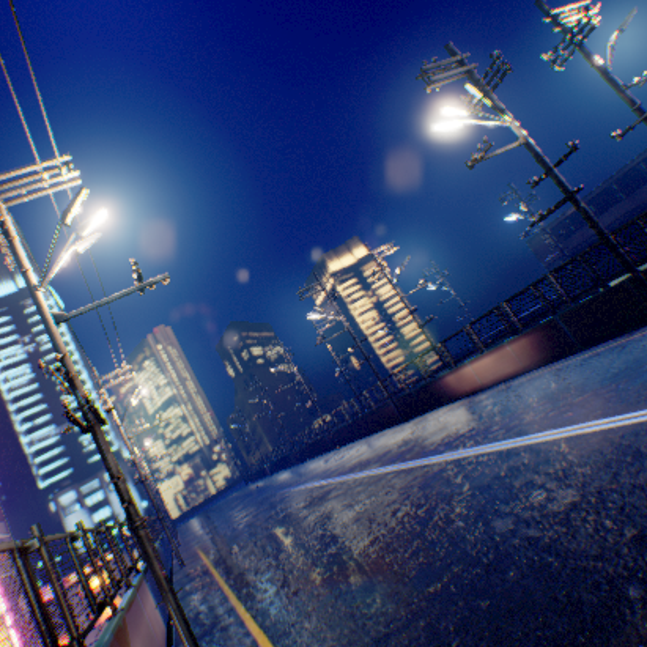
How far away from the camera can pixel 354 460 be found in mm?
23981

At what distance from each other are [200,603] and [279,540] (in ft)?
9.48

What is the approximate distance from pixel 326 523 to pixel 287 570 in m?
2.63

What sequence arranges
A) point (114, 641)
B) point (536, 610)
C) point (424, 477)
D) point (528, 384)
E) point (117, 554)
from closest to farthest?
point (536, 610)
point (114, 641)
point (117, 554)
point (424, 477)
point (528, 384)

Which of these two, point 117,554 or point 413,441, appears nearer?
point 117,554

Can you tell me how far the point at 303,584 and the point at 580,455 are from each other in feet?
16.1

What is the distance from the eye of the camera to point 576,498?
6.11m

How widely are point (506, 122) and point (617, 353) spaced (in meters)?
6.97

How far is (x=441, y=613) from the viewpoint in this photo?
524 centimetres

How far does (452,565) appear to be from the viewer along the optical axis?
20.3 feet

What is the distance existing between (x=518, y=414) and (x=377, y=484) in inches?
169

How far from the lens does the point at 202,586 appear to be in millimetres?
14358

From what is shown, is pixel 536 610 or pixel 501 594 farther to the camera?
pixel 501 594

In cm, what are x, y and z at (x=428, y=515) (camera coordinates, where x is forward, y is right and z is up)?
(870, 168, -313)

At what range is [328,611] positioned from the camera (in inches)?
275

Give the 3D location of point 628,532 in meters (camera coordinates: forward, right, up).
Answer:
(4.78, 2.63, -1.80)

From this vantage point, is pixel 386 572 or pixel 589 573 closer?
pixel 589 573

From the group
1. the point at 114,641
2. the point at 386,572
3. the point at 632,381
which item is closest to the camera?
the point at 114,641

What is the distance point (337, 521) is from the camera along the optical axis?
40.8 ft

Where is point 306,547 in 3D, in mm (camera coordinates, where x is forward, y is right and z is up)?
(11683, -451, -4983)

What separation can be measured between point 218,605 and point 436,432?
934cm

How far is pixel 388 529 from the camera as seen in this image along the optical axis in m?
9.26

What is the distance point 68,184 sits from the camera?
9715 mm
